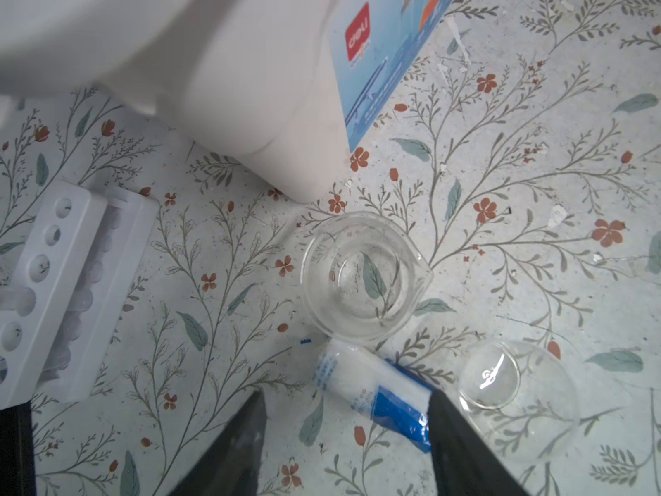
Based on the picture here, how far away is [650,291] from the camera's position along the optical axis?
6.20 inches

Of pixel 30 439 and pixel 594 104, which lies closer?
pixel 594 104

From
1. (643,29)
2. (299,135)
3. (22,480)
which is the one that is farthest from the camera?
(22,480)

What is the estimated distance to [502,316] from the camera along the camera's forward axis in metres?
0.17

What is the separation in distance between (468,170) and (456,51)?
8.8cm

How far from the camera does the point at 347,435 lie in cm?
18.5

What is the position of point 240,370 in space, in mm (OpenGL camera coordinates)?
(-65, -84, -207)

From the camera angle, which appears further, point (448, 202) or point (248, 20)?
point (448, 202)

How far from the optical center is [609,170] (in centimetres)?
17.1

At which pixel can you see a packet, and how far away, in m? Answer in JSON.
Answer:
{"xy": [360, 387], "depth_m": 0.159}

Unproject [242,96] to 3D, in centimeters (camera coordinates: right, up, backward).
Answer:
(-2.5, 4.1, -8.2)

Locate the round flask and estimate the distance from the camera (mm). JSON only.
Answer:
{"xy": [519, 403], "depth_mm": 165}

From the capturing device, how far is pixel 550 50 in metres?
0.19

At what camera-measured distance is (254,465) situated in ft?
0.28

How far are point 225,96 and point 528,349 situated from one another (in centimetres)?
20.3

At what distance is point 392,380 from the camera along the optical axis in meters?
0.16

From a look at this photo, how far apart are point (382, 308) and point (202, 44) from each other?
164 millimetres

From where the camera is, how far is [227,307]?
0.22 m

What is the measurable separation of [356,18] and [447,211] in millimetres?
125
